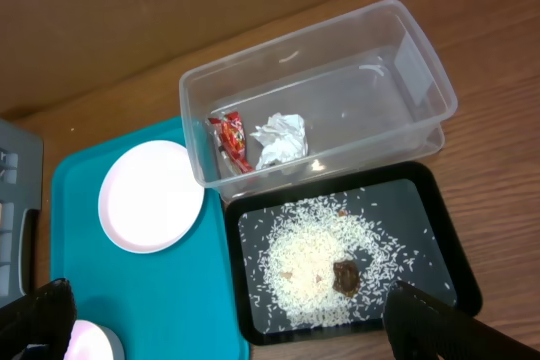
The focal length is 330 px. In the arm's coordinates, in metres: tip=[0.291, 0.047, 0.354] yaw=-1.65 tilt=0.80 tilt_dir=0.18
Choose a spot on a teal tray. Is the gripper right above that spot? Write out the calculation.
Teal tray: at (156, 295)
Going straight down, the gripper lands at: (301, 294)
Offset right in the picture ≈ -0.210 m
Offset up in the picture ≈ -0.002 m
Picture right, in the arm's axes = (cos(yaw), sin(yaw)) = (cos(-1.65), sin(-1.65)) = (-0.079, -0.997)
Picture up, in the arm's axes = (-sin(yaw), cos(yaw)) = (0.997, -0.079)
Move = offset right × picture right + offset up × picture up = -0.210 × (-0.079, -0.997) + (-0.002) × (0.997, -0.079) = (0.015, 0.210) m
Target = tip + move = (0.291, 0.047) + (0.015, 0.210) = (0.306, 0.257) m
Distance to move = √(0.015² + 0.210²) = 0.211 m
Lined up (within 0.02 m)? 0.211 ≥ 0.02, so no
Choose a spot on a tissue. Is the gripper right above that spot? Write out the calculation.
Tissue: at (281, 136)
Going straight down, the gripper lands at: (301, 294)
Offset right in the picture ≈ -0.010 m
Offset up in the picture ≈ 0.209 m
Picture right, in the arm's axes = (cos(yaw), sin(yaw)) = (cos(-1.65), sin(-1.65)) = (-0.079, -0.997)
Picture up, in the arm's axes = (-sin(yaw), cos(yaw)) = (0.997, -0.079)
Move = offset right × picture right + offset up × picture up = -0.010 × (-0.079, -0.997) + 0.209 × (0.997, -0.079) = (0.209, -0.007) m
Target = tip + move = (0.291, 0.047) + (0.209, -0.007) = (0.500, 0.040) m
Distance to move = √(0.209² + (-0.007)²) = 0.209 m
Lined up (within 0.02 m)? 0.209 ≥ 0.02, so no
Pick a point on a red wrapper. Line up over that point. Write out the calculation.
Red wrapper: at (229, 130)
Going straight down, the gripper lands at: (301, 294)
Offset right in the picture ≈ -0.094 m
Offset up in the picture ≈ 0.244 m
Picture right, in the arm's axes = (cos(yaw), sin(yaw)) = (cos(-1.65), sin(-1.65)) = (-0.079, -0.997)
Picture up, in the arm's axes = (-sin(yaw), cos(yaw)) = (0.997, -0.079)
Move = offset right × picture right + offset up × picture up = -0.094 × (-0.079, -0.997) + 0.244 × (0.997, -0.079) = (0.251, 0.074) m
Target = tip + move = (0.291, 0.047) + (0.251, 0.074) = (0.542, 0.121) m
Distance to move = √(0.251² + 0.074²) = 0.262 m
Lined up before moving (within 0.02 m)? 0.262 ≥ 0.02, so no
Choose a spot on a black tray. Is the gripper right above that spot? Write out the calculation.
Black tray: at (398, 185)
Going straight down, the gripper lands at: (301, 294)
Offset right in the picture ≈ 0.137 m
Offset up in the picture ≈ 0.138 m
Picture right, in the arm's axes = (cos(yaw), sin(yaw)) = (cos(-1.65), sin(-1.65)) = (-0.079, -0.997)
Picture up, in the arm's axes = (-sin(yaw), cos(yaw)) = (0.997, -0.079)
Move = offset right × picture right + offset up × picture up = 0.137 × (-0.079, -0.997) + 0.138 × (0.997, -0.079) = (0.127, -0.147) m
Target = tip + move = (0.291, 0.047) + (0.127, -0.147) = (0.418, -0.100) m
Distance to move = √(0.127² + (-0.147)²) = 0.194 m
Lined up (within 0.02 m)? 0.194 ≥ 0.02, so no
